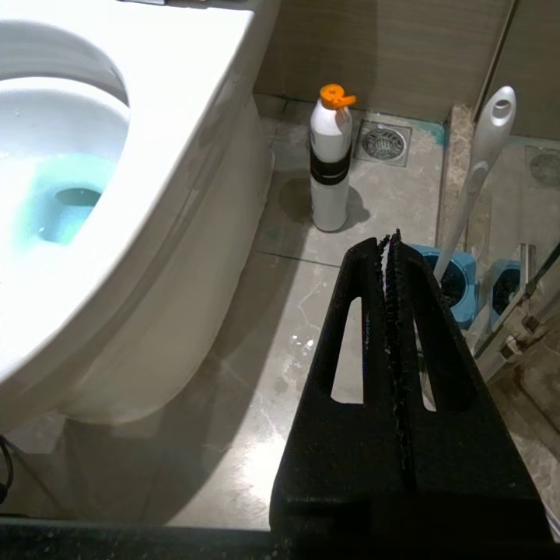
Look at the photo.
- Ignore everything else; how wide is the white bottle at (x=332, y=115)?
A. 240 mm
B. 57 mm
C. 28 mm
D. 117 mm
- B
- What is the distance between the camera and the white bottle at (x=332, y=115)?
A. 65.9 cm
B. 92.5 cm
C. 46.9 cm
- A
